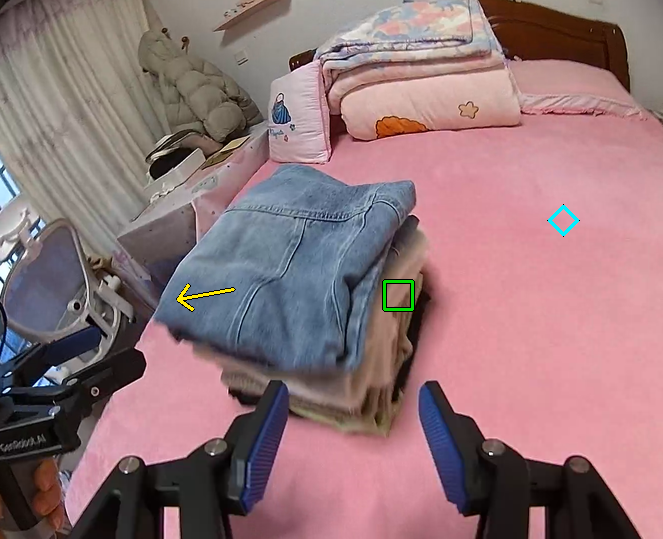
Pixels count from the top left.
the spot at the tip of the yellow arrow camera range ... 29.7 centimetres
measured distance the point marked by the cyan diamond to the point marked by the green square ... 43.9 centimetres
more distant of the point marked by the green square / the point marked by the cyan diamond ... the point marked by the cyan diamond
